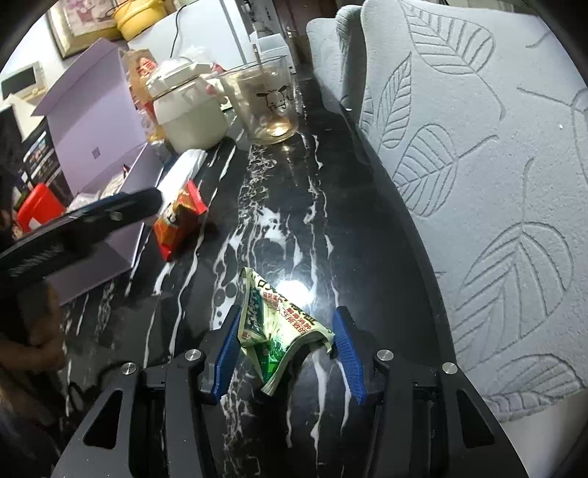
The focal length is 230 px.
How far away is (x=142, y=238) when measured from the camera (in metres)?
0.228

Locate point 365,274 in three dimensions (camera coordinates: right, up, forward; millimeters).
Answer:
(50, -16, 141)

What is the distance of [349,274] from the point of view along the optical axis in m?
0.144

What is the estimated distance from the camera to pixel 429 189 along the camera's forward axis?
18.9 centimetres

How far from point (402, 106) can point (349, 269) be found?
211mm

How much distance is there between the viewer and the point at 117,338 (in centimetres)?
15.5

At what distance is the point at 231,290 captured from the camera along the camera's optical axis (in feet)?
0.519

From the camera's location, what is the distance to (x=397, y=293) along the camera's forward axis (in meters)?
0.128

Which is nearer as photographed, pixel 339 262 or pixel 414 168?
pixel 339 262

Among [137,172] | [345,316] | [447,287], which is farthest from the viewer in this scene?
[137,172]

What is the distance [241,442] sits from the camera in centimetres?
9.4

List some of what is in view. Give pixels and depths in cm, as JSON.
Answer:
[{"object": "crumpled green-and-white plastic sachet", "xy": [279, 327], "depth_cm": 11.4}]

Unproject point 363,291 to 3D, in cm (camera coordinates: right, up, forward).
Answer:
(4.6, -2.5, 13.5)

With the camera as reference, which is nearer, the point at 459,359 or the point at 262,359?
the point at 262,359

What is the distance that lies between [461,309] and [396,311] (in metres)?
0.081

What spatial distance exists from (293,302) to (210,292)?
0.212ft

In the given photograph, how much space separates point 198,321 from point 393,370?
0.133 meters

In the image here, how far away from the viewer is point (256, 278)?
0.479ft
